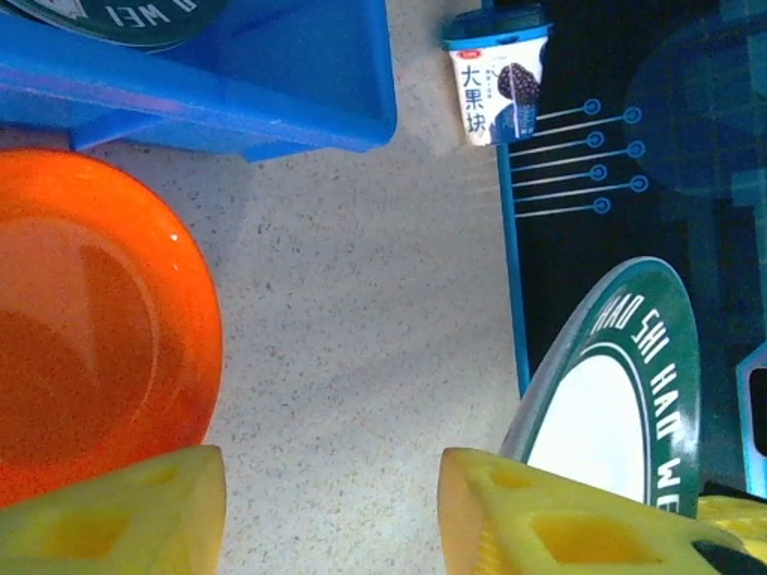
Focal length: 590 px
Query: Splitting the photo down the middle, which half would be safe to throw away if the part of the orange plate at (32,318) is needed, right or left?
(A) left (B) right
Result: B
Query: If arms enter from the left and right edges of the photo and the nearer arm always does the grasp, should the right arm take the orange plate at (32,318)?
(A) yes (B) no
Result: B
